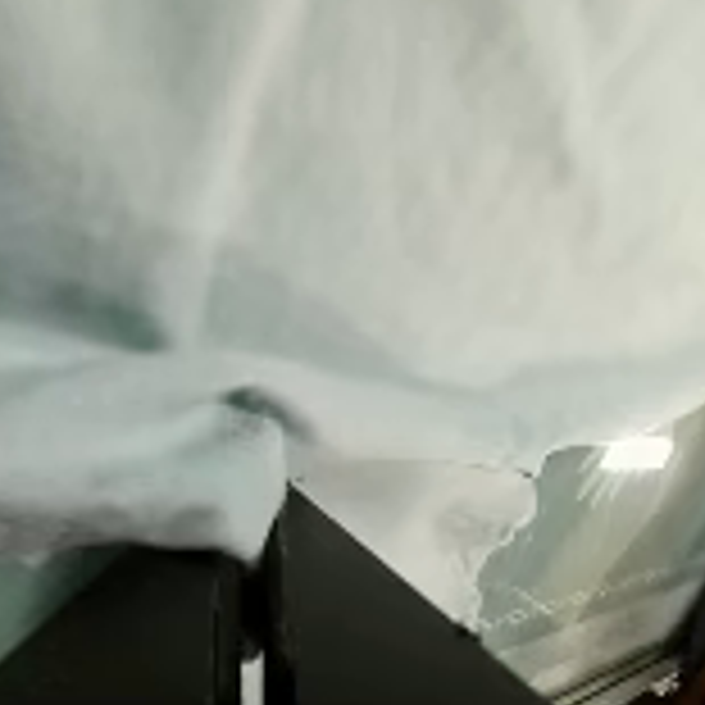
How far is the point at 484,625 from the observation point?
430mm

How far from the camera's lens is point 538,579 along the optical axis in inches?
17.86

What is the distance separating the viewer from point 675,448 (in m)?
0.51

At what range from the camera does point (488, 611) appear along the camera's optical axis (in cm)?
42.5

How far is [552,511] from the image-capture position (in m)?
0.42

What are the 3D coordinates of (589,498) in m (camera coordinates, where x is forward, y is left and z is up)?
(0.447, -0.094, -0.058)

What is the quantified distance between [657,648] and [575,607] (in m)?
0.24

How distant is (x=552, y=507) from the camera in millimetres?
419

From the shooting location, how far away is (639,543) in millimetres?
549

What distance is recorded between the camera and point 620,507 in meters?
0.49

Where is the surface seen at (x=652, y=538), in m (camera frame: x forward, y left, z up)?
(0.564, -0.151, -0.094)

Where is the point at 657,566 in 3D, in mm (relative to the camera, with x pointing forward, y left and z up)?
(605, -164, -116)

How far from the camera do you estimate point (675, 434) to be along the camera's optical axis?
49.6cm

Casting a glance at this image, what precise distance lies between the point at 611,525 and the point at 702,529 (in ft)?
0.58
